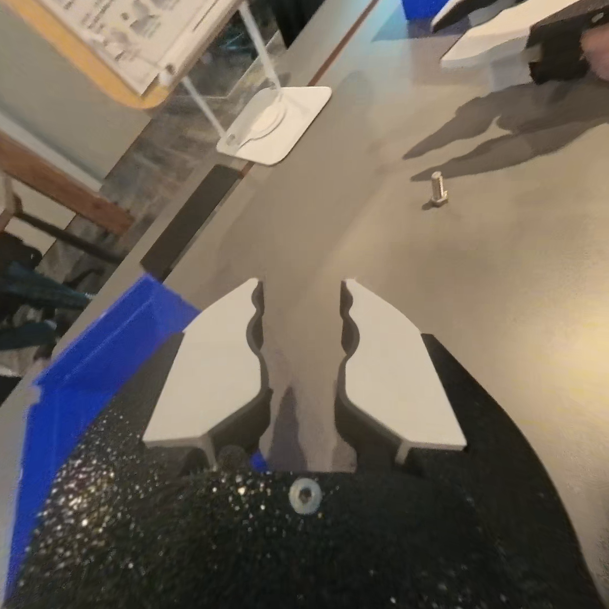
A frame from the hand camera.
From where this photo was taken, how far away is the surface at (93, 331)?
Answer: 13.3 inches.
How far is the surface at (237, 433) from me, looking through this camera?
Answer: 2.7 inches.
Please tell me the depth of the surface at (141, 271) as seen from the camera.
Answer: 21.0 inches.
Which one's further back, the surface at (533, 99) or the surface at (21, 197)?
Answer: The surface at (21, 197).
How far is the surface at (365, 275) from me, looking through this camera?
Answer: 11.9 inches.
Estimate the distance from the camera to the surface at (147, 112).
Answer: 122.6 inches.
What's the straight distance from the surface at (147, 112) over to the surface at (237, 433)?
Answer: 162.8 inches.
